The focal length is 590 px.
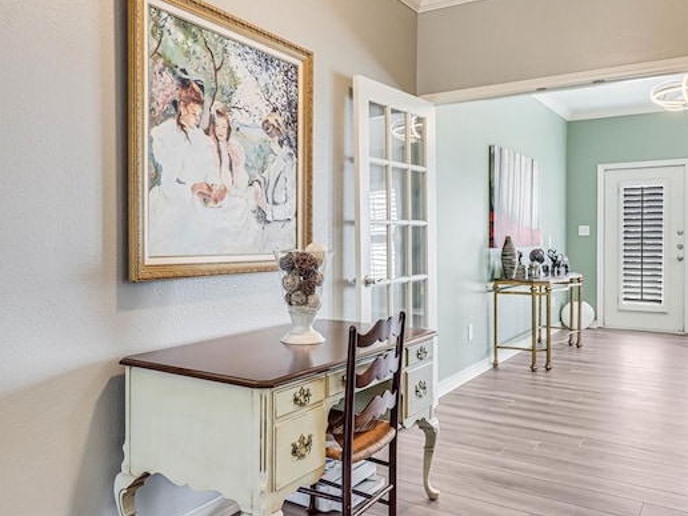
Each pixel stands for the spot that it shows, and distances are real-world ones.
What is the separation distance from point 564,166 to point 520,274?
2.79 meters

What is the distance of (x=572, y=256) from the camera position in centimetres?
745

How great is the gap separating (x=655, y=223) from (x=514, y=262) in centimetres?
274

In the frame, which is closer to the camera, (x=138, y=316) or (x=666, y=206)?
(x=138, y=316)

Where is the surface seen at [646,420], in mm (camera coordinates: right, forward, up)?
(1841, 3640, -991)

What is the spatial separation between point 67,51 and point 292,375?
3.91 feet

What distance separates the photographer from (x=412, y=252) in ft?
11.5

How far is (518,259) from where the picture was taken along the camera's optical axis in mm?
5528

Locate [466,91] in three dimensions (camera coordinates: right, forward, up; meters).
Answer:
(0.74, 3.58, 1.02)

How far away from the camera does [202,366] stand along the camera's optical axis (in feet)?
5.80

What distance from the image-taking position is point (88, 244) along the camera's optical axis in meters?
1.84

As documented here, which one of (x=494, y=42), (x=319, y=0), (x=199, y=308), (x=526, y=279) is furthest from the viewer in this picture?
(x=526, y=279)

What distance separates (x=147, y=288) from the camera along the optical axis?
203 centimetres

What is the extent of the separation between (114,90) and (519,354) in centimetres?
474

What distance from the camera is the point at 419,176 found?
11.6 feet

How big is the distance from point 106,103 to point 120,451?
3.78ft

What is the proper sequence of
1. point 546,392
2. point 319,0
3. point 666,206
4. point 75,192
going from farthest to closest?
point 666,206
point 546,392
point 319,0
point 75,192

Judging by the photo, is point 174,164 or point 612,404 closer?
point 174,164

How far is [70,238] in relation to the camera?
1.79 meters

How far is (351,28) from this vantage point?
3125 millimetres

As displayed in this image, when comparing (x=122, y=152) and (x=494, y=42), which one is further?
(x=494, y=42)

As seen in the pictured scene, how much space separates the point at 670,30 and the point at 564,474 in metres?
2.28

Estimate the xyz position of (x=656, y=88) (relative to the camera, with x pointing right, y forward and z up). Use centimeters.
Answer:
(269, 509, 146)
